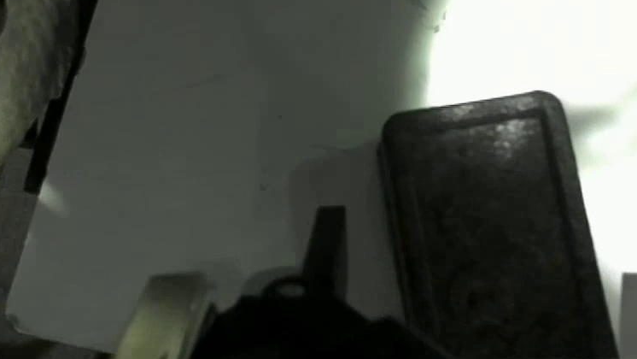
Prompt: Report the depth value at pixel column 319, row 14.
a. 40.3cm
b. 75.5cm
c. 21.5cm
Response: c.

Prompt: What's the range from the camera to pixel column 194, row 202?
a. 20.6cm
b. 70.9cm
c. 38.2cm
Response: a.

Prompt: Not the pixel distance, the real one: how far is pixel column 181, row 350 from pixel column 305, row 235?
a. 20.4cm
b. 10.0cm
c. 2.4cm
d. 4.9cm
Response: b.

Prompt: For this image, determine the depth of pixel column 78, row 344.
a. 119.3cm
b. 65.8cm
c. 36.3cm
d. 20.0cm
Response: d.

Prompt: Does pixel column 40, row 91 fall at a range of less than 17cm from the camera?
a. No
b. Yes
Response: a.

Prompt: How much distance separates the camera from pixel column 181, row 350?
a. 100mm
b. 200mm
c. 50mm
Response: a.

